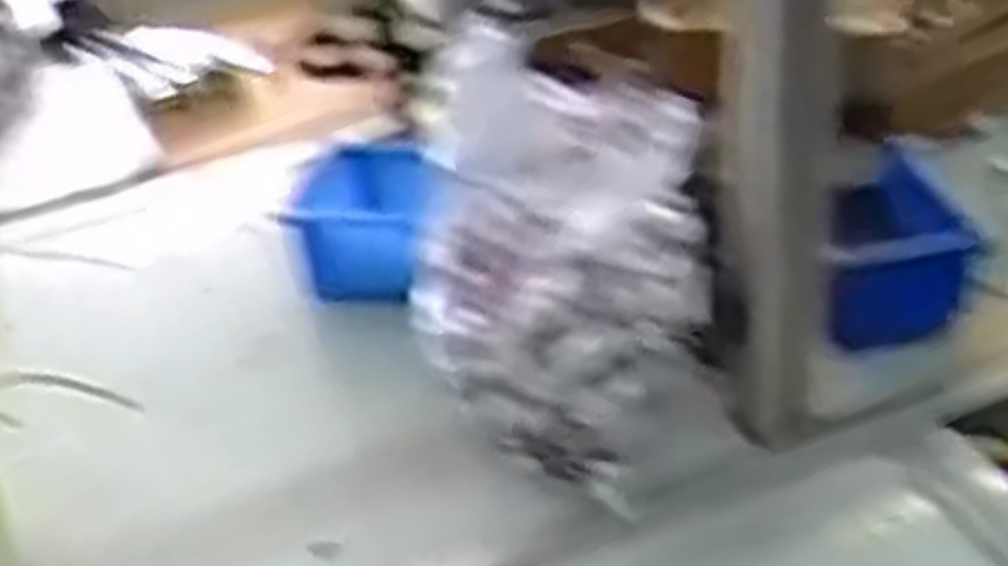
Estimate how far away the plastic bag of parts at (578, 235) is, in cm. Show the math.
Endpoints: (631, 77), (587, 496)
Physical size ≈ 23.7 cm
Size in the image = √((631 − 587)² + (496 − 77)²) = 421 px
Focal length ≈ 1560 px
Distance = focal length × physical size / size in the image = 1560 × 23.7 / 421 = 87.8 cm
